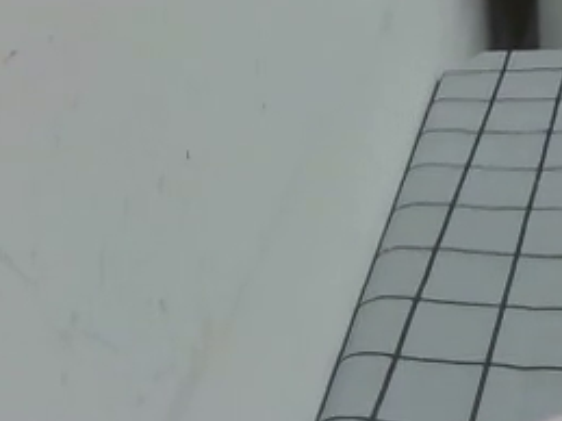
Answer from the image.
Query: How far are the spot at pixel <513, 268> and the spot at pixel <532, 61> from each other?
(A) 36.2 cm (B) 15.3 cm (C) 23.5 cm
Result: (C)
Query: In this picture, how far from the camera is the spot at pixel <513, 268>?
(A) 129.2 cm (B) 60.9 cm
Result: (B)
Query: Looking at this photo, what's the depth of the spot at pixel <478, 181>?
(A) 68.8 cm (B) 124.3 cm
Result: (A)
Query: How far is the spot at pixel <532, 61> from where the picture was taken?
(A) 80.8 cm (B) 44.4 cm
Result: (A)
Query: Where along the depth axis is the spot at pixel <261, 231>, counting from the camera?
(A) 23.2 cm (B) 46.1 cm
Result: (B)
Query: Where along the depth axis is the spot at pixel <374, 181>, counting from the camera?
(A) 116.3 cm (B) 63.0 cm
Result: (B)
